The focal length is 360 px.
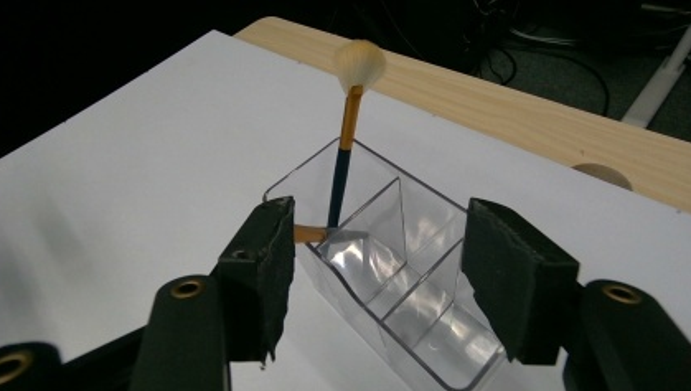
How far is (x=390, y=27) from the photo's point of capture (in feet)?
4.60

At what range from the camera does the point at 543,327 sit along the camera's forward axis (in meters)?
0.07

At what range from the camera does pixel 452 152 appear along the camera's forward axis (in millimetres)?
320

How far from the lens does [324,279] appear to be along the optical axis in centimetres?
19.7

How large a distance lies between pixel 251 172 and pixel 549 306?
30.9 centimetres

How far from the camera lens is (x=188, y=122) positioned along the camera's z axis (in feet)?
1.37

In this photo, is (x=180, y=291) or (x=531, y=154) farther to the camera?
(x=531, y=154)

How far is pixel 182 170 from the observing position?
366 mm

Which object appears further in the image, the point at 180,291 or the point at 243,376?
the point at 243,376

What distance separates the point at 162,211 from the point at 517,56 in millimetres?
1599

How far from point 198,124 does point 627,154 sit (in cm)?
43.1

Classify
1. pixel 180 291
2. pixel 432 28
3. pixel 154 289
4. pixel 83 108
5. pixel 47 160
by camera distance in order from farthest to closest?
pixel 432 28, pixel 83 108, pixel 47 160, pixel 154 289, pixel 180 291

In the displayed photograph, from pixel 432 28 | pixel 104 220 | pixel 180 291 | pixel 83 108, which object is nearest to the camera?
pixel 180 291

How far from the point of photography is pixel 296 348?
9.23 inches

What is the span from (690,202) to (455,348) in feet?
0.74

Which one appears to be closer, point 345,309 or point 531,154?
point 345,309

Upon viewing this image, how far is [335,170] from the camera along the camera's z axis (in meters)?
0.21

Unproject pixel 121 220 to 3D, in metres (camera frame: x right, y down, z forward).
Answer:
(-0.214, 0.024, 0.338)

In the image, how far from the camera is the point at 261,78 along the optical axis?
449 millimetres

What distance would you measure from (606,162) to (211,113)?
40.6 cm

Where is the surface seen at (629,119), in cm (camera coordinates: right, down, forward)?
(91.8, -24.6, 115.7)

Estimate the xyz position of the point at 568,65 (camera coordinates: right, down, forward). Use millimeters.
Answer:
(888, -520, 1427)

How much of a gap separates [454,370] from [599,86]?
150.9 centimetres
